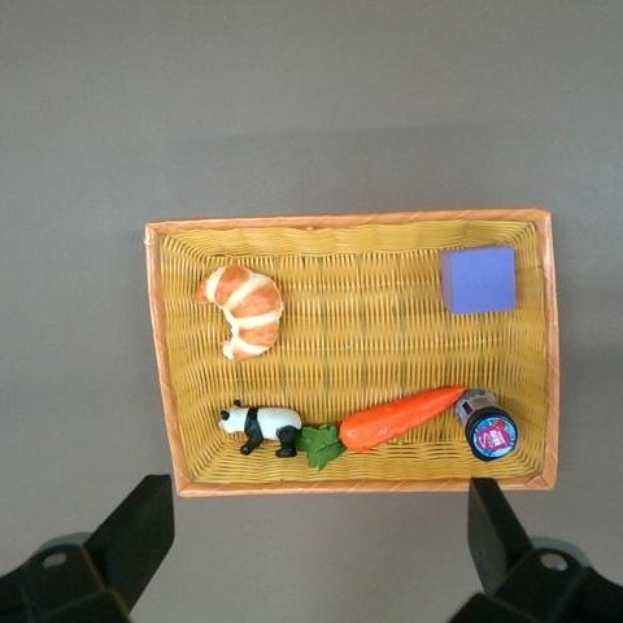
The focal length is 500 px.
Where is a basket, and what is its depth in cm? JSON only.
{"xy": [369, 336], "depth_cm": 55.8}
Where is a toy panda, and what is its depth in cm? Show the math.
Pixel: (260, 422)
Opposite edges: (219, 424), (296, 436)
Span in pixels = sqrt((296 - 219)^2 + (436 - 424)^2) = 78 px
Real span: about 8.6 cm
Distance = focal length * real span / span in pixels = 500 * 8.6 / 78 = 55.1 cm
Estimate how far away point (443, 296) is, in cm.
53.1
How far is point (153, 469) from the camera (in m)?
0.590
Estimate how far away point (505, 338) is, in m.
0.549
